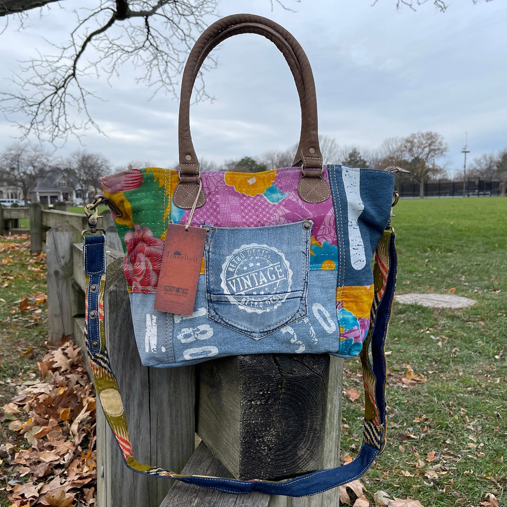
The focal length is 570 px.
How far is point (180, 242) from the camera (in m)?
0.766
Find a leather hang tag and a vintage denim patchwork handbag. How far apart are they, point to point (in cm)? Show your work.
Leather hang tag: at (180, 269), depth ≈ 76.4 cm
Vintage denim patchwork handbag: at (254, 266), depth ≈ 77.2 cm
Difference across the image ≈ 9.9 cm
Depth difference = 77.2 - 76.4 = 0.8 cm
Straight-line distance = √(difference across the image² + depth difference²) = √(9.9² + 0.8²) = 9.9 cm
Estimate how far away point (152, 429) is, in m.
0.906
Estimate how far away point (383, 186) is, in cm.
82.8
